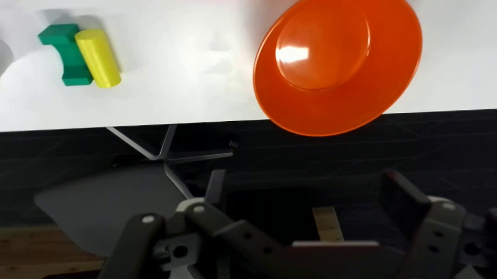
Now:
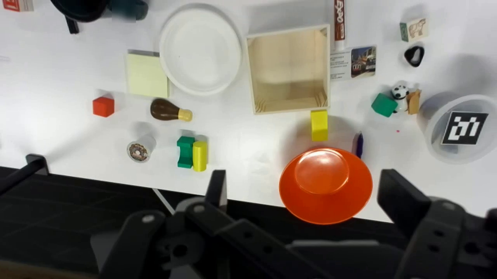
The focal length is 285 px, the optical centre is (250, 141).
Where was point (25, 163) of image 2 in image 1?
out of view
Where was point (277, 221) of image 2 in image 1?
[258, 131]
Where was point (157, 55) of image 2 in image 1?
out of view
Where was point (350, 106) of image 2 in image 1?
out of view
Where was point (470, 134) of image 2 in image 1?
out of view
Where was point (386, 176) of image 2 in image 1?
on the gripper
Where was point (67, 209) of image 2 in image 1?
[13, 165]
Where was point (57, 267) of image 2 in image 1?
[34, 222]
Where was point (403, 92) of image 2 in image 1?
out of view
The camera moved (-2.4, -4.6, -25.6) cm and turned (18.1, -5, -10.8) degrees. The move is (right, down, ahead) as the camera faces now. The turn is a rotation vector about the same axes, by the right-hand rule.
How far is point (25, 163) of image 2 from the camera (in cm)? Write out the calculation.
Same point in image 1: out of view, so can't triangulate
Depth ~ 71.9 cm
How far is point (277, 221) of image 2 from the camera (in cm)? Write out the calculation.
Same point in image 1: (258, 131)
Lens distortion: small
Corrected for the turn = (258, 131) rotated by (-18.1, 5, 10.8) degrees = (277, 227)
Shift in y = 227 - 221 = 6 px, too small to triangulate
Depth ~ 171.7 cm
